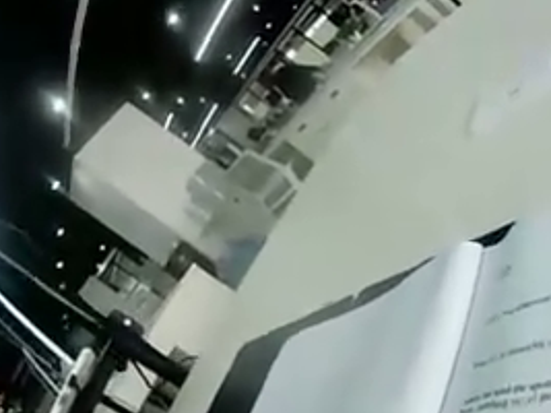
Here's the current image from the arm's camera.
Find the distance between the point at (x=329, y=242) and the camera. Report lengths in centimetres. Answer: ~37 cm
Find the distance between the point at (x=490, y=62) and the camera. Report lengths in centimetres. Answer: ~33 cm
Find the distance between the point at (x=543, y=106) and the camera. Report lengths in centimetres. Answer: ~20 cm
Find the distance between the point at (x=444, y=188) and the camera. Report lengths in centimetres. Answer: ~24 cm
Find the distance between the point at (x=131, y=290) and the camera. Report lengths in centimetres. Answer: ~481 cm
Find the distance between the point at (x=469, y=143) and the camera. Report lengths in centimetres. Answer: ~26 cm
